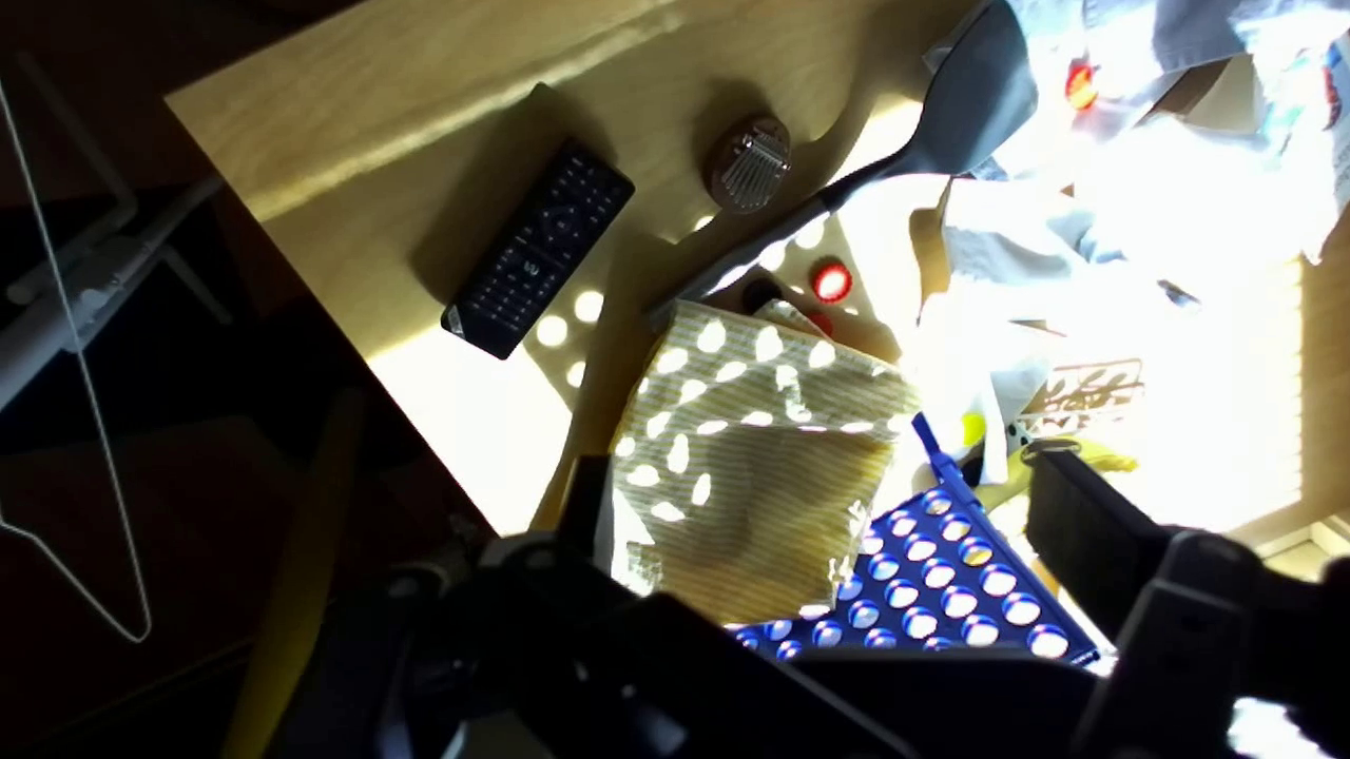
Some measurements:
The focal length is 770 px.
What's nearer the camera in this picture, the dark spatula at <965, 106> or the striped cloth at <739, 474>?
The dark spatula
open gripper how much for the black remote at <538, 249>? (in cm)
5.5 centimeters
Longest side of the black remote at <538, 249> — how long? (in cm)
15.8 centimeters
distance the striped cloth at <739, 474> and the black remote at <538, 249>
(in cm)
26.1 centimeters
